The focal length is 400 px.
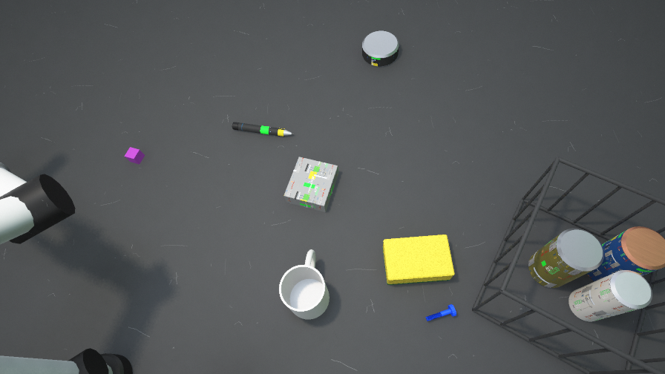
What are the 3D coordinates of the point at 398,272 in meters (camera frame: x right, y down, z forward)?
(0.111, 0.145, 0.667)

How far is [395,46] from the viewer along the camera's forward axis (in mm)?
901

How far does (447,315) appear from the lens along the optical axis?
670 mm

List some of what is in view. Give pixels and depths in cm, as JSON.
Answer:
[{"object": "marker", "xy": [260, 129], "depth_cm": 85.0}, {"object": "can", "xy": [566, 258], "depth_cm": 57.7}, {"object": "mug", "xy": [305, 289], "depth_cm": 70.2}]

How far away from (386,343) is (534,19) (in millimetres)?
828

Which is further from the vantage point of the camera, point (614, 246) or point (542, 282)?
point (542, 282)

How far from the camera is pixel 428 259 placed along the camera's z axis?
0.67m

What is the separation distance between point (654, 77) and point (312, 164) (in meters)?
0.76

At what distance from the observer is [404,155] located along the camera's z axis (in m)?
0.81

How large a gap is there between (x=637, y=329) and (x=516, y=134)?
0.40 metres

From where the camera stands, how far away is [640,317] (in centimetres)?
64.1

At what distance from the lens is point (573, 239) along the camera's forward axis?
58.9 cm

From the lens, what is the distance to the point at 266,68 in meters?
0.95

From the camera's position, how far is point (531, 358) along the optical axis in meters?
0.63

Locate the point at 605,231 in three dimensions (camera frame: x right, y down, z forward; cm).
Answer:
(47.6, 7.8, 68.8)

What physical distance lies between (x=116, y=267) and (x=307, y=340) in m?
0.39

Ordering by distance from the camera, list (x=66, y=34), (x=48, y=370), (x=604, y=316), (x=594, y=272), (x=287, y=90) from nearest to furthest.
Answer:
(x=48, y=370), (x=604, y=316), (x=594, y=272), (x=287, y=90), (x=66, y=34)

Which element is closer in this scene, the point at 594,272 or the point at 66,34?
the point at 594,272
